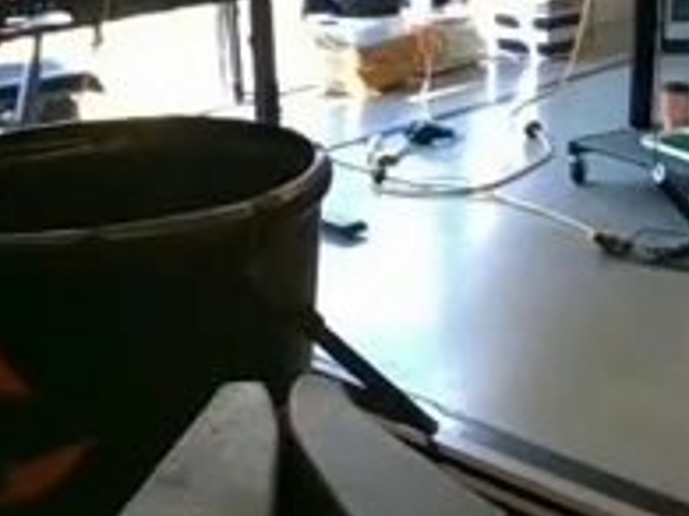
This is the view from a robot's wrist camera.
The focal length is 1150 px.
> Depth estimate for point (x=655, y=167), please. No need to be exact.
349 centimeters
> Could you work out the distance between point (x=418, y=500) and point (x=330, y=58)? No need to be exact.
529 centimeters
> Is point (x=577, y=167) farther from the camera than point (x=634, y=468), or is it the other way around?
Point (x=577, y=167)
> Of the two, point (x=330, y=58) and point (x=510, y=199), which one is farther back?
Point (x=330, y=58)
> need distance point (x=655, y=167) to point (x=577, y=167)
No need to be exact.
41 centimeters
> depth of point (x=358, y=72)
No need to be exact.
521 centimeters
